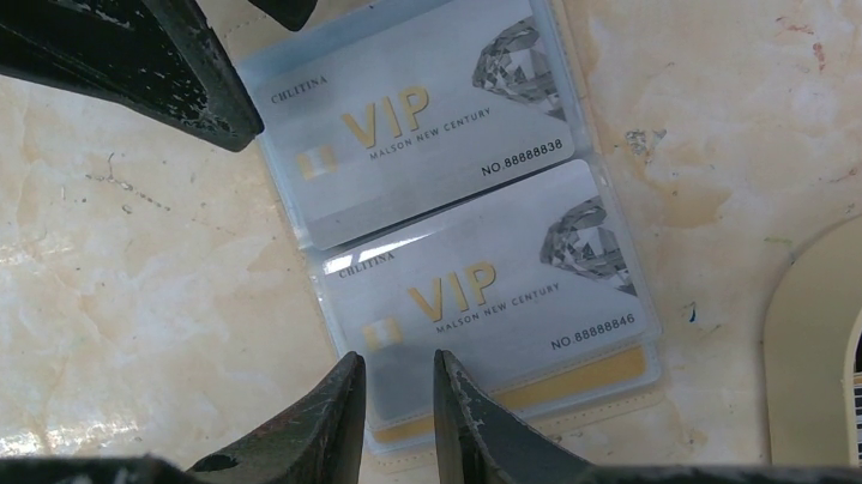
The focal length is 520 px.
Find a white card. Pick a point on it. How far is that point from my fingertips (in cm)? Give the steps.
Where the fingertips would meet: at (398, 362), depth ≈ 14.9 cm
White card: at (417, 119), depth ≈ 15.6 cm
Ahead = object depth - fingertip depth = 15.6 - 14.9 = 0.7 cm
Right of the fingertips ≈ 0.5 cm
Down from the fingertips ≈ -7.2 cm
Straight-line distance = √(ahead² + right² + down²) = √(0.7² + 0.5² + (-7.2)²) = 7.3 cm
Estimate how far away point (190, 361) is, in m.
0.187
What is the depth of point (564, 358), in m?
0.153
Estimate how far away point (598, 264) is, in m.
0.151
